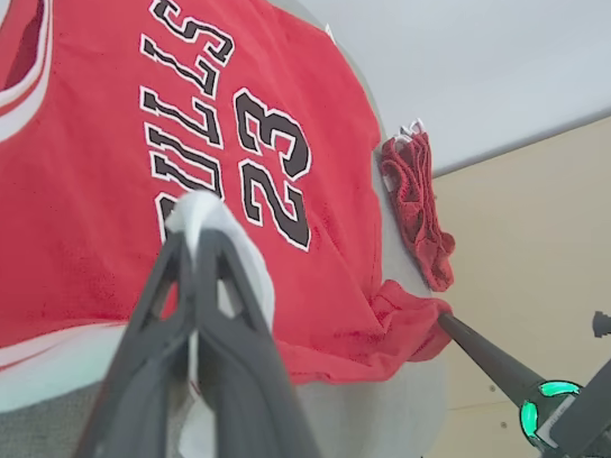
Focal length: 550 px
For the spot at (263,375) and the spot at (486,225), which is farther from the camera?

From the camera's viewpoint, the farther of the spot at (263,375) and the spot at (486,225) is the spot at (486,225).

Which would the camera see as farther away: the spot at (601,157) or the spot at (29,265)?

Of the two, the spot at (601,157) and the spot at (29,265), the farther is the spot at (601,157).

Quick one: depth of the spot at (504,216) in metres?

Along the camera's viewing axis, the spot at (504,216) is 1.34m out.

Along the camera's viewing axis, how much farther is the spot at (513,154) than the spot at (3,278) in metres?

Taking the spot at (3,278) as the reference, the spot at (513,154) is farther away by 1.18m.

